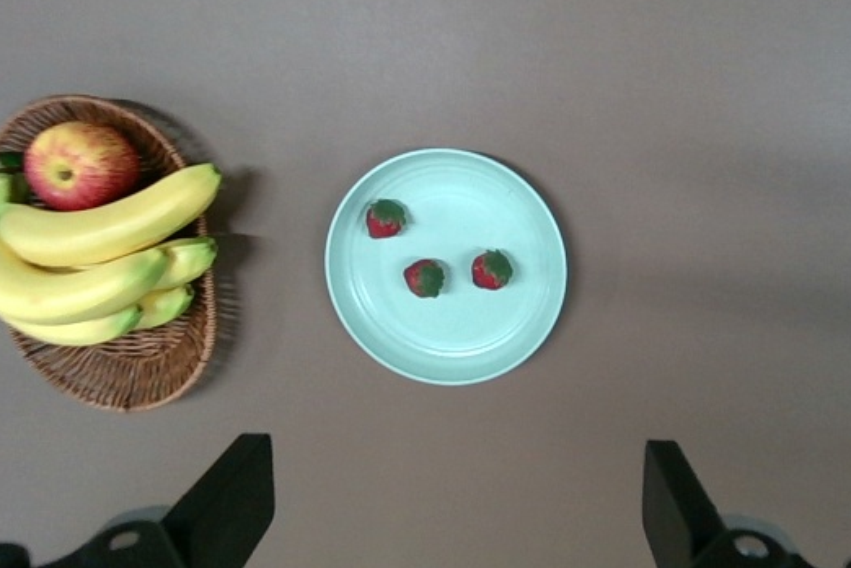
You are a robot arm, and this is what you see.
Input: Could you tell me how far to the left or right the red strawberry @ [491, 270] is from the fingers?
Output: 0.4 cm to the right.
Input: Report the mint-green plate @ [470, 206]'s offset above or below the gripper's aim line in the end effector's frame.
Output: 5.6 cm up.
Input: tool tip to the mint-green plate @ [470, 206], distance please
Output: 36.5 cm.
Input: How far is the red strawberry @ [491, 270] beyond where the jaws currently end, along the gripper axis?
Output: 33.5 cm.
